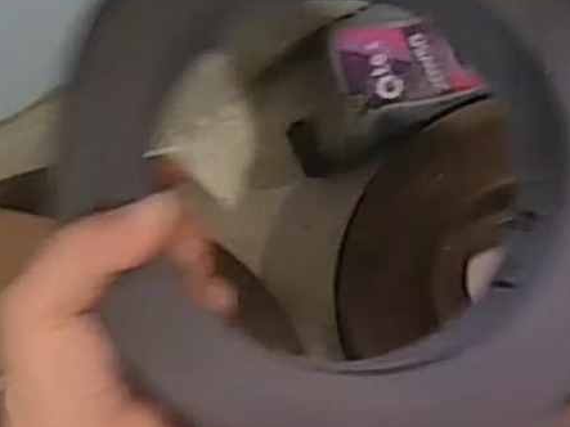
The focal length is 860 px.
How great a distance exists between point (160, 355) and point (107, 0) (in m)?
0.141

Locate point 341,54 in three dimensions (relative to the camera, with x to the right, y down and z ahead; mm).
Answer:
(41, -115, 624)

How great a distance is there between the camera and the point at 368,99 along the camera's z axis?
2.021 feet

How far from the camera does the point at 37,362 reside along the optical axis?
0.311 metres

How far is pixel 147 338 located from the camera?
33.3 centimetres

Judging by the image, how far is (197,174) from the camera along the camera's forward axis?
27.03 inches

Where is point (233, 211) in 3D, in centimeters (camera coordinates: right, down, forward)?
(-4.1, -0.2, 68.0)

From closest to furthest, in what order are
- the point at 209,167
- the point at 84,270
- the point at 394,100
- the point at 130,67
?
the point at 84,270, the point at 130,67, the point at 394,100, the point at 209,167

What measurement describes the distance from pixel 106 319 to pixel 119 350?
0.043 ft

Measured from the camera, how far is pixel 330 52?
0.621m

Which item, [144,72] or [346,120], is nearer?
[144,72]

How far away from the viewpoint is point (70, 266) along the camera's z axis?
31.1 centimetres

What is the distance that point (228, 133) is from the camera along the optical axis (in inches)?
26.88

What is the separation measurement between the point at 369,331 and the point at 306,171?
12.8 cm

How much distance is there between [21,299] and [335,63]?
1.191 feet

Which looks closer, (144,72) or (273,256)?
(144,72)

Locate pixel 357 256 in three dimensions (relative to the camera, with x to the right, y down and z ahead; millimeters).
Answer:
(53, 32, 631)

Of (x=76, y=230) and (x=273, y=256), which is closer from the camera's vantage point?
(x=76, y=230)

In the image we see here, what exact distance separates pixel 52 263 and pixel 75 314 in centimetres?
2.1

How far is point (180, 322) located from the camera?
340 mm

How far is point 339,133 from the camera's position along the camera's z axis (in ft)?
2.045

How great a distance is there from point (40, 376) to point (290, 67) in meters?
0.386

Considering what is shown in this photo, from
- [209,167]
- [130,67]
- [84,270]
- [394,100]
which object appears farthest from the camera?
[209,167]
